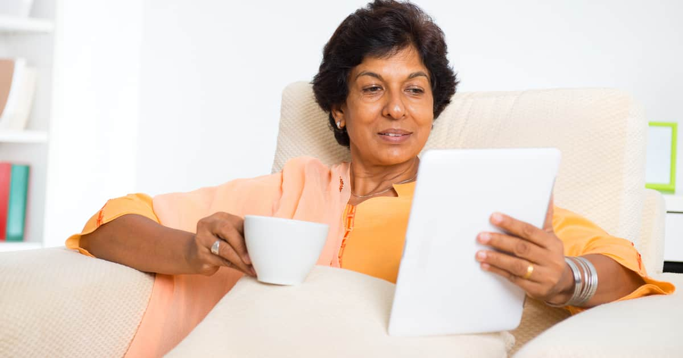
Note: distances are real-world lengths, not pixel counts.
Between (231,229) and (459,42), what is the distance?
209 centimetres

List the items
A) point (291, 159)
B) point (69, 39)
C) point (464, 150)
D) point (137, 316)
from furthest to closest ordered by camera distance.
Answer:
1. point (69, 39)
2. point (291, 159)
3. point (137, 316)
4. point (464, 150)

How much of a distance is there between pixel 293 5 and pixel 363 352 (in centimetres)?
240

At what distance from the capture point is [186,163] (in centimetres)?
311

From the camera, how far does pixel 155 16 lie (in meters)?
3.08

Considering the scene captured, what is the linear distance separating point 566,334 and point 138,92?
2459 mm

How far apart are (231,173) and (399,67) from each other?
1.72 metres

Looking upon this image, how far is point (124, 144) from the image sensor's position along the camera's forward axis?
2910mm

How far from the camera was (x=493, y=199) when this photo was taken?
2.79ft

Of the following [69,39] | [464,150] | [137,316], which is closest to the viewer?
[464,150]

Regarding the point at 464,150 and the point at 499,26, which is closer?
the point at 464,150

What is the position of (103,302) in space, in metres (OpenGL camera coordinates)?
(-0.38, -0.20, -1.16)

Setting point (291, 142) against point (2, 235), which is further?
point (2, 235)

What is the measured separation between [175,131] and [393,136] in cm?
182

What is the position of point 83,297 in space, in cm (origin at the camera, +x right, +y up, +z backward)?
(-40, -18, -113)

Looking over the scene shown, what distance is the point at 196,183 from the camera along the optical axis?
3109mm

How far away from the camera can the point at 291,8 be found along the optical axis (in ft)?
10.0

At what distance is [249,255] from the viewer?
100 centimetres

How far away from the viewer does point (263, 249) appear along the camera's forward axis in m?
0.94

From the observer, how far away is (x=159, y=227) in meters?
1.26

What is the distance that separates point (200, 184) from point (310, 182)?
1.75 m

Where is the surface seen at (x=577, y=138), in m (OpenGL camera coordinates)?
(0.46, 0.08, -1.41)
